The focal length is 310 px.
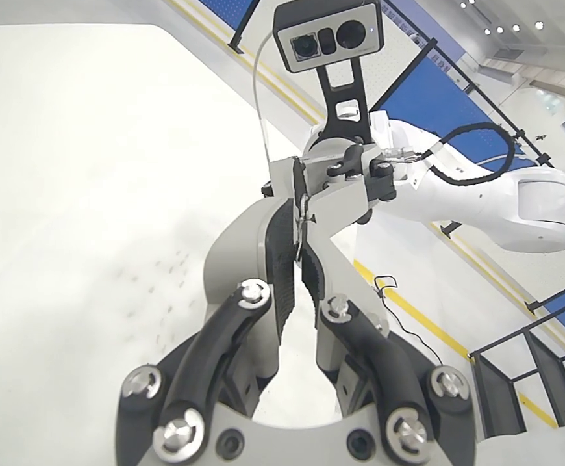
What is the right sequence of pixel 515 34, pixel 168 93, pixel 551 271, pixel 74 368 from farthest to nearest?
pixel 515 34 > pixel 551 271 > pixel 168 93 > pixel 74 368

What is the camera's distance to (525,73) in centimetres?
527.9

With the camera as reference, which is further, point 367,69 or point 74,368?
point 367,69

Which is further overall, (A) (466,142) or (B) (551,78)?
(B) (551,78)

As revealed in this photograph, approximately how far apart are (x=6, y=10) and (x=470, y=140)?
131.58 inches

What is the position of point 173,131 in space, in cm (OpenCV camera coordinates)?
(-16.0, -14.8, 45.8)

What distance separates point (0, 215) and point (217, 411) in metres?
0.289

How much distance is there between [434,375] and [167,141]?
443 mm

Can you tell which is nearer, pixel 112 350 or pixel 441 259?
pixel 112 350

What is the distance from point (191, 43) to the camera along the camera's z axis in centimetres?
242.2

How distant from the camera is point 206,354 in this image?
7.0 centimetres

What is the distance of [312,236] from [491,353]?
9.479ft

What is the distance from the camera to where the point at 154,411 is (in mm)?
66

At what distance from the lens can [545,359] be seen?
1756 mm

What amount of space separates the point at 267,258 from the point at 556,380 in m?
2.403

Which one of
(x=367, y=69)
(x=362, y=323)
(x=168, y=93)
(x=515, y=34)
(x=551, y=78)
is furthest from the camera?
(x=515, y=34)

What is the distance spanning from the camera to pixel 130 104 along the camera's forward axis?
0.434 metres

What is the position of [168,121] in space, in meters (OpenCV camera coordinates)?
(-0.169, -0.165, 0.466)

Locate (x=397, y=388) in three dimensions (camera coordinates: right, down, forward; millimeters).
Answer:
(25, 35, 67)

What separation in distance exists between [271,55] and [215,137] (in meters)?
2.820

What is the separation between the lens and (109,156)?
0.356 m

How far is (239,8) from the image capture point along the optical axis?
2748 mm

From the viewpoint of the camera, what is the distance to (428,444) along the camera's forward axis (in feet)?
0.198
